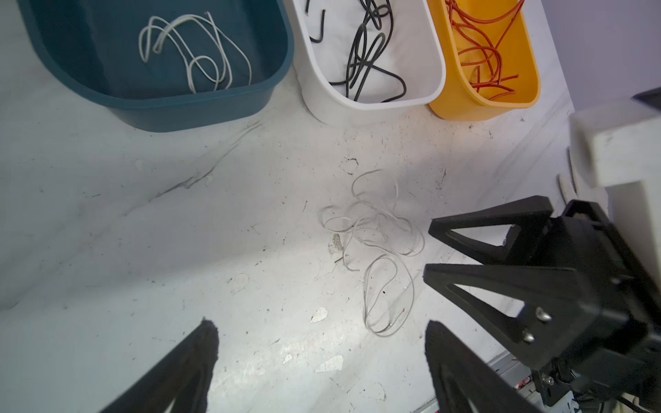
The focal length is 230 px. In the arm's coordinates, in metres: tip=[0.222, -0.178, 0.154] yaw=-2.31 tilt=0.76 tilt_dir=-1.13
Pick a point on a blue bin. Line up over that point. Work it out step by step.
Blue bin: at (179, 111)
Where the gripper would land: (272, 293)
Gap right in the image ≈ -0.080 m
Gap up in the image ≈ 0.128 m
Image right, in the arm's axes = (cos(yaw), sin(yaw)) = (cos(-2.31), sin(-2.31)) = (-0.674, -0.739)
Image up, in the arm's axes = (-sin(yaw), cos(yaw)) = (0.739, -0.674)
Move = gap right × image right + gap up × image up = -0.080 × (-0.674, -0.739) + 0.128 × (0.739, -0.674) = (0.149, -0.027) m
Goal = tip + move = (0.222, -0.178) + (0.149, -0.027) = (0.371, -0.205) m
Distance to move = √(0.149² + (-0.027)²) = 0.151 m
Lined up before moving (within 0.02 m)? 0.151 ≥ 0.02, so no
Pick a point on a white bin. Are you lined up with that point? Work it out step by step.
White bin: at (358, 107)
Where the gripper would land: (272, 293)
Gap right in the image ≈ 0.059 m
Gap up in the image ≈ 0.154 m
Image right, in the arm's axes = (cos(yaw), sin(yaw)) = (cos(-2.31), sin(-2.31)) = (-0.674, -0.739)
Image up, in the arm's axes = (-sin(yaw), cos(yaw)) = (0.739, -0.674)
Move = gap right × image right + gap up × image up = 0.059 × (-0.674, -0.739) + 0.154 × (0.739, -0.674) = (0.074, -0.147) m
Goal = tip + move = (0.222, -0.178) + (0.074, -0.147) = (0.296, -0.325) m
Distance to move = √(0.074² + (-0.147)²) = 0.165 m
Lined up (within 0.02 m)? 0.165 ≥ 0.02, so no
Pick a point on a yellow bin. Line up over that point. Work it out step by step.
Yellow bin: at (483, 107)
Where the gripper would land: (272, 293)
Gap right in the image ≈ 0.239 m
Gap up in the image ≈ 0.199 m
Image right, in the arm's axes = (cos(yaw), sin(yaw)) = (cos(-2.31), sin(-2.31)) = (-0.674, -0.739)
Image up, in the arm's axes = (-sin(yaw), cos(yaw)) = (0.739, -0.674)
Move = gap right × image right + gap up × image up = 0.239 × (-0.674, -0.739) + 0.199 × (0.739, -0.674) = (-0.014, -0.311) m
Goal = tip + move = (0.222, -0.178) + (-0.014, -0.311) = (0.208, -0.489) m
Distance to move = √((-0.014)² + (-0.311)²) = 0.311 m
Lined up before moving (within 0.02 m)? 0.311 ≥ 0.02, so no
